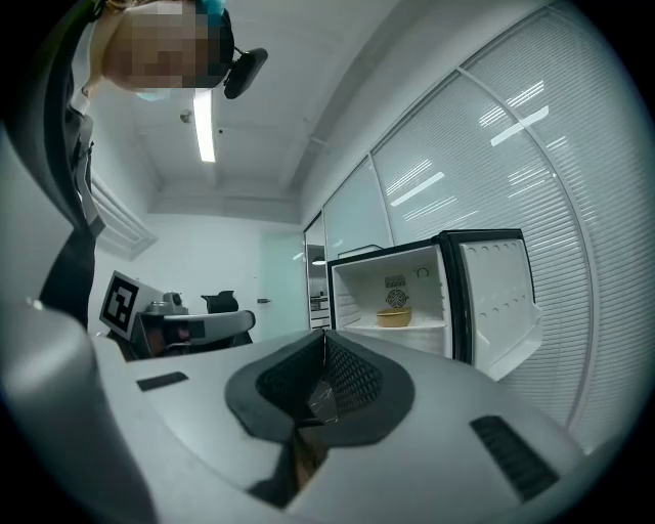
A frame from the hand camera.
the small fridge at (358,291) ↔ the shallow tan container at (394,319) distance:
0.27 m.
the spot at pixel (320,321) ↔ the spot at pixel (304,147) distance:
3.02 m.
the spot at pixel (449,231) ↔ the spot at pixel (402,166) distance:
0.98 m.
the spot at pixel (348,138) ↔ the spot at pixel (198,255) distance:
2.88 m.
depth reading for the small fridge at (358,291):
0.72 m.
